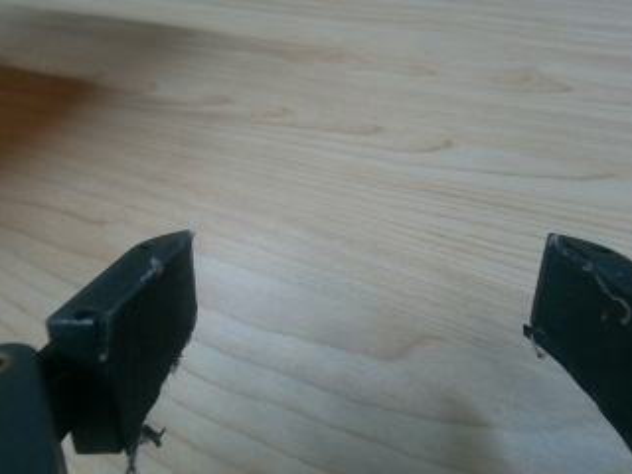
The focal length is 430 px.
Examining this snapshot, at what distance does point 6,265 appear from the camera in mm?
166

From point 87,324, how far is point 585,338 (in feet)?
0.28

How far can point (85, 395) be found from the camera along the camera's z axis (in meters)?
0.07

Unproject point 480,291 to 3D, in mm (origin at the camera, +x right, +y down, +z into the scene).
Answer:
(55, 18, 143)

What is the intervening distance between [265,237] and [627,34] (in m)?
0.25

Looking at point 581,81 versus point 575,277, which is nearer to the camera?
point 575,277

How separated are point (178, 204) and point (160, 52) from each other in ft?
0.47

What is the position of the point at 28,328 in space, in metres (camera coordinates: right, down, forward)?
(-0.098, 0.031, 0.147)

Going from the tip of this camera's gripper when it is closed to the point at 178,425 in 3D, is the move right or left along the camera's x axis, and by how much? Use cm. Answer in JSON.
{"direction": "left", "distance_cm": 4.9}

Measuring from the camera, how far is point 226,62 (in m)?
0.26

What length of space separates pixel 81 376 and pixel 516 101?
0.22 metres

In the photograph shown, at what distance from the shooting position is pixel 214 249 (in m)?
0.16

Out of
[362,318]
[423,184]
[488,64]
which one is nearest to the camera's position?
[362,318]

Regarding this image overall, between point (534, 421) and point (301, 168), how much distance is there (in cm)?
12.8

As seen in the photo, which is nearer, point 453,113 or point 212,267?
point 212,267

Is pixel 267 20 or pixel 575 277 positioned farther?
pixel 267 20

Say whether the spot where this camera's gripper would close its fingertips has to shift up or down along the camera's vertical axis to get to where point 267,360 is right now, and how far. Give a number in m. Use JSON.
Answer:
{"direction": "down", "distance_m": 0.032}

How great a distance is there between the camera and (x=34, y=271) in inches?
6.41

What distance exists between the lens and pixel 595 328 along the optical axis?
0.252ft

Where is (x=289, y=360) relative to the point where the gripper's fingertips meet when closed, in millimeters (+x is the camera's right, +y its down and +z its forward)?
(-18, 32, 20)

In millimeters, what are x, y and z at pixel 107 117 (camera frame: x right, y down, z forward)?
(-110, -63, 228)

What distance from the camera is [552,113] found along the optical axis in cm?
20.4

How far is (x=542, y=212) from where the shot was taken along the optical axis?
164 mm

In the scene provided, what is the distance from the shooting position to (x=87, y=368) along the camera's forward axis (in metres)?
0.06

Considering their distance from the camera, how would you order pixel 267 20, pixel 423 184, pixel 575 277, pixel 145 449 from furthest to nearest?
1. pixel 267 20
2. pixel 423 184
3. pixel 145 449
4. pixel 575 277

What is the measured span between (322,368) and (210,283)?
5.2 cm

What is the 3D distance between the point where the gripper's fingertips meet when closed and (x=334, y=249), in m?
0.05
